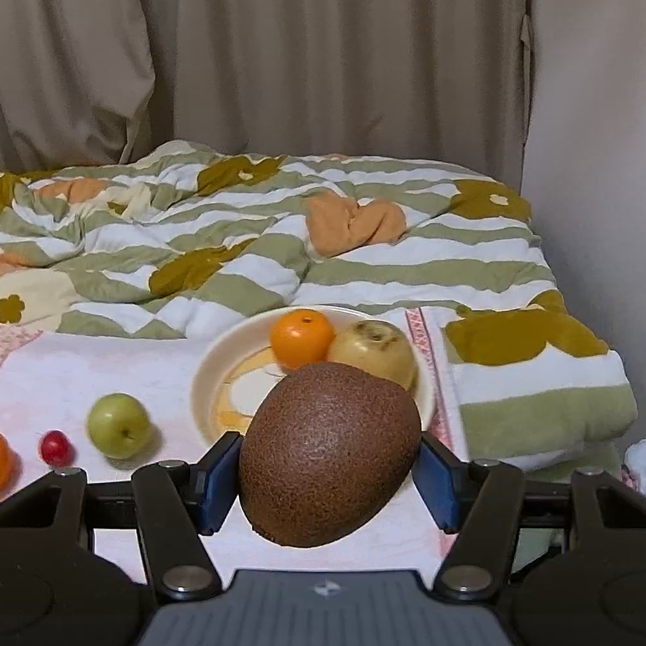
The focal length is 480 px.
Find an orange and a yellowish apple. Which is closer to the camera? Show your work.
Orange: at (302, 338), depth ≈ 40.5 cm
Yellowish apple: at (373, 351), depth ≈ 36.1 cm
Comparison: 36.1 < 40.5
Closer: yellowish apple
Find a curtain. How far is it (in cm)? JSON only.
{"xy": [318, 62], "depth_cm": 125.4}
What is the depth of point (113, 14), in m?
1.034
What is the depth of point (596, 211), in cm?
90.1
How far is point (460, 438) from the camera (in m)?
0.366
